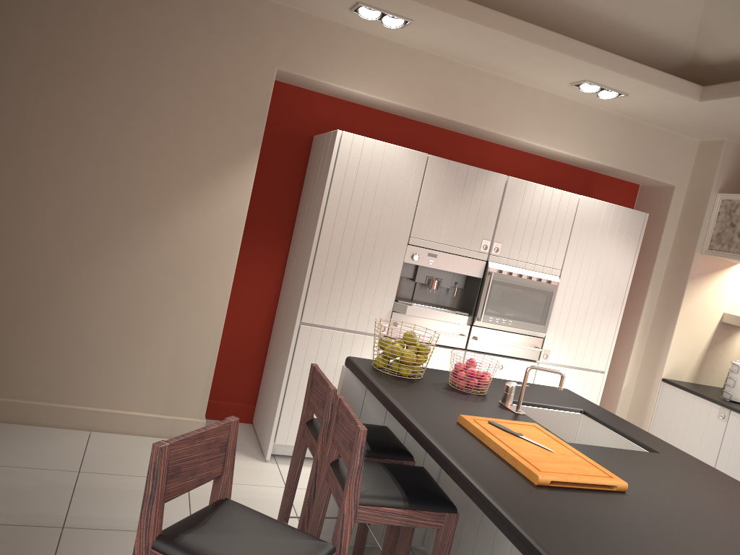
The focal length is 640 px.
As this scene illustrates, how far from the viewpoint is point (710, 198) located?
5.16 m

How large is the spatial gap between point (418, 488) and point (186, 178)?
2.63 meters

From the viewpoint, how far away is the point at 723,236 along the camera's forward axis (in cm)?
506

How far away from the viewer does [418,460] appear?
3536 mm

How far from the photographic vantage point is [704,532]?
2.00m

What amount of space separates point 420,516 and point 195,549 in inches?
36.9

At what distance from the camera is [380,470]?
2586 millimetres

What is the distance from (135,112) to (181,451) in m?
2.82

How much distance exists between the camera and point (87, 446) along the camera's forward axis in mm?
3975

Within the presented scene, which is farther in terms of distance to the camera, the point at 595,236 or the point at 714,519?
the point at 595,236

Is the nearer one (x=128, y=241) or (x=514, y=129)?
(x=128, y=241)

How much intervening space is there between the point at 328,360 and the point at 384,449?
60.5 inches

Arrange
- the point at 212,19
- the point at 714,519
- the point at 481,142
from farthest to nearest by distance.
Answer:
the point at 481,142, the point at 212,19, the point at 714,519

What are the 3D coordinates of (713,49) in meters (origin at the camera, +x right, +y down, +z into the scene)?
(2.21, -1.44, 4.13)

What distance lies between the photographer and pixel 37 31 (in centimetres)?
381

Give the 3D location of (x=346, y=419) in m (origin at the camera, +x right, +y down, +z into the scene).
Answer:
(-0.09, 0.56, 2.47)

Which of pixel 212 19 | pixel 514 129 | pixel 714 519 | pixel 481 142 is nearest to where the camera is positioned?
pixel 714 519

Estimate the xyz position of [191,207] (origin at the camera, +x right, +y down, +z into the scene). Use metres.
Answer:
(-1.18, -0.44, 4.22)

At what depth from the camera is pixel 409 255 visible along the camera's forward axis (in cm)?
442

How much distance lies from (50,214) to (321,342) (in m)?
1.88

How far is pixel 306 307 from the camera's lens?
13.9 feet

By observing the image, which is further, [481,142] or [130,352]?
[481,142]

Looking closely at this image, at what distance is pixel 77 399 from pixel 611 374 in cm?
431
